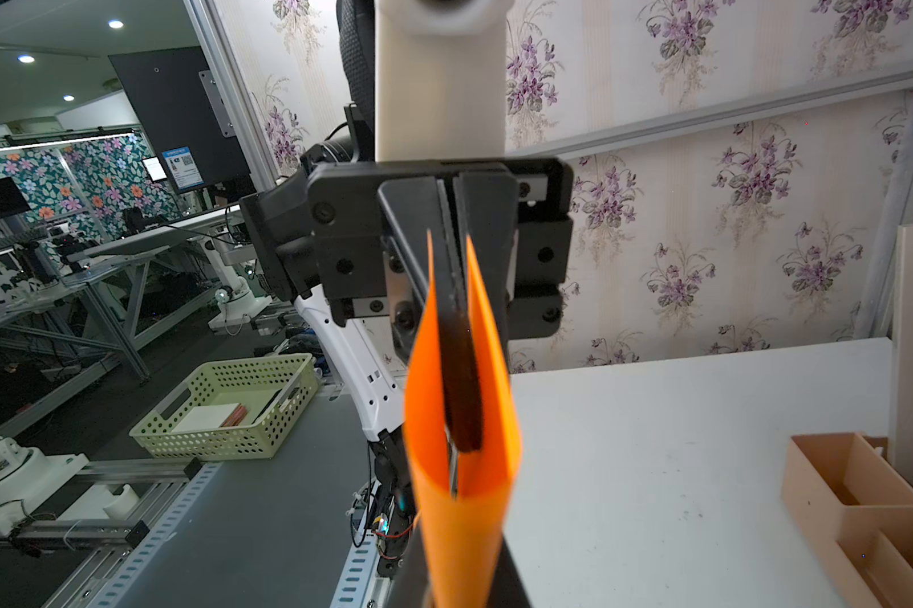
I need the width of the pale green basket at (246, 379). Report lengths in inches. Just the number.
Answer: 13
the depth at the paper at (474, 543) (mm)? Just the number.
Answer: 56
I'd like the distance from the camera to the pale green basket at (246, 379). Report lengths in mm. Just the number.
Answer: 893
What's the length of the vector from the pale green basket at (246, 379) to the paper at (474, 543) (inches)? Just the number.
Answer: 38
